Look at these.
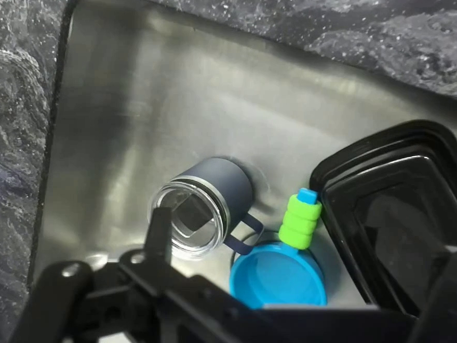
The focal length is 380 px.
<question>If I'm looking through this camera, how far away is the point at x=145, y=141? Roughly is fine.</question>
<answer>51 centimetres</answer>
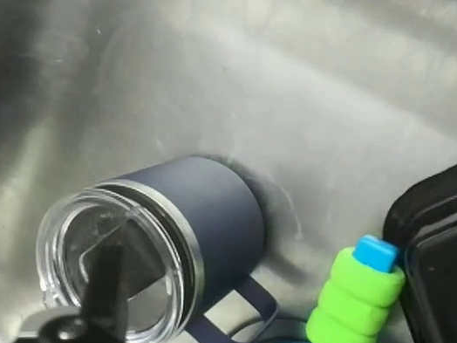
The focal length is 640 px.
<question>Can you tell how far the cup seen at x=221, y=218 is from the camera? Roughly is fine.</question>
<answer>34 centimetres</answer>
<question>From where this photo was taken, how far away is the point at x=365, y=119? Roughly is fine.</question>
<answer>34 centimetres</answer>
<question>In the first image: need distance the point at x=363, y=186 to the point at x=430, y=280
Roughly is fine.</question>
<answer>27 centimetres</answer>
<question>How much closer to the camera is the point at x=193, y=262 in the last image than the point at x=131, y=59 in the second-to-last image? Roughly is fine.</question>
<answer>17 centimetres</answer>
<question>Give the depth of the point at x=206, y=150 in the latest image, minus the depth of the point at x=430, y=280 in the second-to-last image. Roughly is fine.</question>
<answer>25 centimetres</answer>
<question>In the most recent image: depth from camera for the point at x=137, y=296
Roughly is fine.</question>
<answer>32 centimetres</answer>
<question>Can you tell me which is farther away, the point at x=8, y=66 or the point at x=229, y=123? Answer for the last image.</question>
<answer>The point at x=8, y=66</answer>
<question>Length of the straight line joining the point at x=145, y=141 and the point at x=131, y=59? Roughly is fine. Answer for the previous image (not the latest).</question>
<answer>11 centimetres</answer>
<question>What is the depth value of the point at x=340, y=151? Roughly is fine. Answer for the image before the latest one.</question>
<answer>42 centimetres</answer>
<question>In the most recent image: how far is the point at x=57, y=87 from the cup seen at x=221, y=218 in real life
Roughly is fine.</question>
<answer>17 centimetres</answer>
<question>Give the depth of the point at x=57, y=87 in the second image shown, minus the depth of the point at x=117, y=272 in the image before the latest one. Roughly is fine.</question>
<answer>33 centimetres</answer>
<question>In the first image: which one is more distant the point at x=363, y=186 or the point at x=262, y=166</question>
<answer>The point at x=262, y=166</answer>
